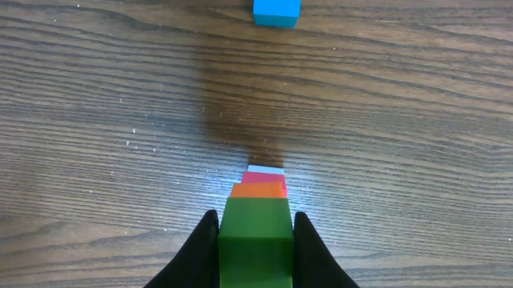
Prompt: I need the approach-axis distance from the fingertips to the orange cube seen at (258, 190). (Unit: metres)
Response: The along-axis distance from the fingertips to the orange cube seen at (258, 190) works out to 0.020m.

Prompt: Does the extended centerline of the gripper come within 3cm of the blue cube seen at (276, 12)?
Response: no

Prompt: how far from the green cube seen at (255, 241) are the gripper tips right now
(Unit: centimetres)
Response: The straight-line distance between the gripper tips and the green cube seen at (255, 241) is 2.0cm.

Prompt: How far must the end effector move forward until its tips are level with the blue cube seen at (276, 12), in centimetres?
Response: Along the tool axis, the blue cube seen at (276, 12) sits beyond the tool tip by 9.0cm.

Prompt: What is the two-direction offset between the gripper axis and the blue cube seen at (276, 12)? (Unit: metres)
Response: In gripper coordinates, pointing the fingers straight at the blue cube seen at (276, 12) calls for a shift of 0.010m right and 0.071m up.

